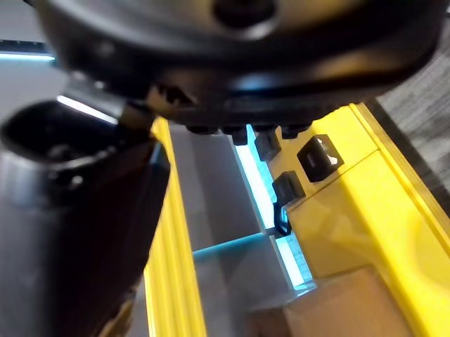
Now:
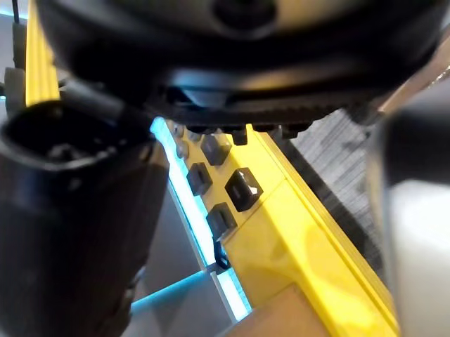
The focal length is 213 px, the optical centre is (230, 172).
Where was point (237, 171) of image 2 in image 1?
[314, 138]
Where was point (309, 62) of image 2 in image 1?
on the gripper
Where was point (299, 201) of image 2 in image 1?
[394, 176]
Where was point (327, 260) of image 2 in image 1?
[420, 248]
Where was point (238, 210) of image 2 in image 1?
[311, 180]
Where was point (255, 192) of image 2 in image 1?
[335, 162]
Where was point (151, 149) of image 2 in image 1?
on the gripper
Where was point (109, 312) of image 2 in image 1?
on the gripper
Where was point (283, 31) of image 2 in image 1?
on the gripper
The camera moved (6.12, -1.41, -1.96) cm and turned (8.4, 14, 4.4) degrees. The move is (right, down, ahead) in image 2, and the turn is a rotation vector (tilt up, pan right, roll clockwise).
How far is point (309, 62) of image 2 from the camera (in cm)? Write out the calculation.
Match in image 1: it moves with the camera, so can't triangulate
Depth by eye ≈ 5.2 cm
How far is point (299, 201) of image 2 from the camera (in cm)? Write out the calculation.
Match in image 1: (394, 176)
Lens distortion: small
Without the rotation = (394, 176) rotated by (-8.4, -14, -4.4) degrees = (325, 196)
Shift in x = 325 - 299 = 26 px
Pixels from centre = 325 - 230 = 95 px
Depth = (focal length · move right - pixels from centre · move ahead) / shift = (213 · 6.12 - 95 · (-1.96)) / 26 = (1303.56 - (-186.2)) / 26 = 1489.76 / 26 = 57.3 cm
